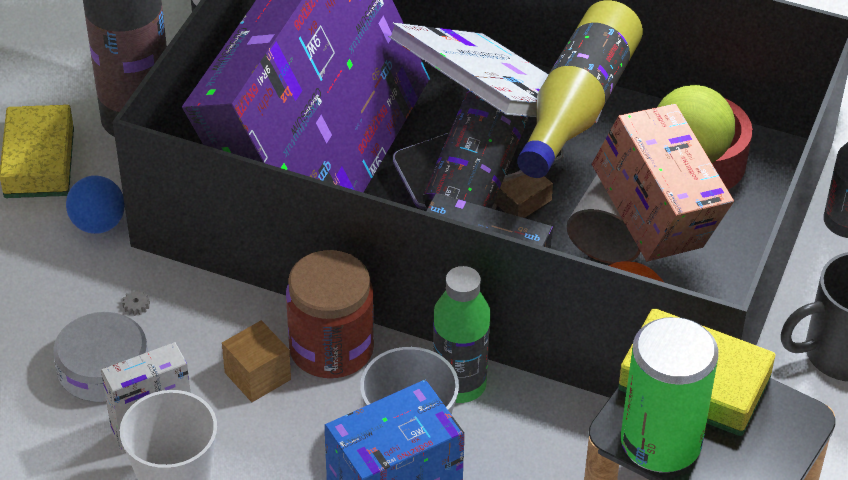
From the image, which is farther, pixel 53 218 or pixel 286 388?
pixel 53 218

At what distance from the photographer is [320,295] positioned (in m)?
1.82

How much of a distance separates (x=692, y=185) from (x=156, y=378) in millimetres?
500

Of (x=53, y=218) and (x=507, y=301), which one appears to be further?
(x=53, y=218)

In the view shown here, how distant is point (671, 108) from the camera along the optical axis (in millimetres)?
1852

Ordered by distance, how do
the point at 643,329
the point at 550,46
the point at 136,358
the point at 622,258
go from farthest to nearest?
the point at 550,46 > the point at 622,258 > the point at 136,358 > the point at 643,329

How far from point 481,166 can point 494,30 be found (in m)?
0.26

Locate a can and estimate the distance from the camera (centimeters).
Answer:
(95, 351), 185.9 centimeters

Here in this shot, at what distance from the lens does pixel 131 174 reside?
75.29 inches

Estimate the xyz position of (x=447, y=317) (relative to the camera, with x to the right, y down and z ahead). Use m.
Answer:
(0.021, 0.068, 1.792)

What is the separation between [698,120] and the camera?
1880 millimetres

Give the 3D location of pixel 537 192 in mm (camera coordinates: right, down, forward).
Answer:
(111, -47, 2003)

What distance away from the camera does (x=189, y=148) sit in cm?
185.2

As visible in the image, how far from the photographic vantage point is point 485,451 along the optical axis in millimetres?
1830

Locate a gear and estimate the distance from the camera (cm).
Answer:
[136, 302], 194.4 cm

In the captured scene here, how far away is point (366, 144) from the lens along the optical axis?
2015 millimetres

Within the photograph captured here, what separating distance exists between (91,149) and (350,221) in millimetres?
375

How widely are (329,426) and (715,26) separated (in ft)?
2.12

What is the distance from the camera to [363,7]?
201.6 cm
